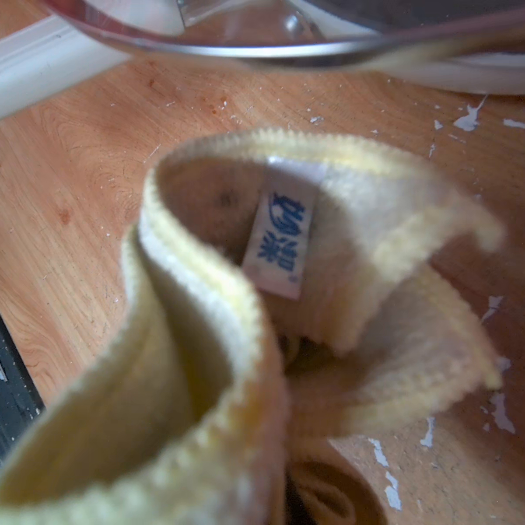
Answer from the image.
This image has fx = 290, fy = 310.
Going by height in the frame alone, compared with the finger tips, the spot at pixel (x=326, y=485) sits lower.
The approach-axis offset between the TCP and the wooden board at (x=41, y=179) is 24.4 cm.
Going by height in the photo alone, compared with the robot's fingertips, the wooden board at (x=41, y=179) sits higher.
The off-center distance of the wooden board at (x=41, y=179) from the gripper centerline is 19.0 cm to the left.
